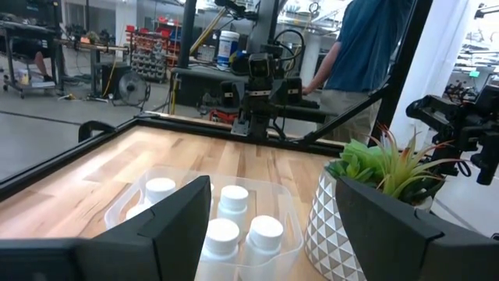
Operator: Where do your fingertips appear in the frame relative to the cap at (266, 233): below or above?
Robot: above
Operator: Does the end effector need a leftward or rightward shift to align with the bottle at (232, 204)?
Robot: left
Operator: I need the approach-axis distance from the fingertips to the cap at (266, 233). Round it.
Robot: 5 inches
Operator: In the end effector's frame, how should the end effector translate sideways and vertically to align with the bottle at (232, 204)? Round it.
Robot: left 1 inch and down 5 inches
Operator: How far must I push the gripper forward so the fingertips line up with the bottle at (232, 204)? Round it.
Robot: 8 inches
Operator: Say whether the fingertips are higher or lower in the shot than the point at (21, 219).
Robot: higher
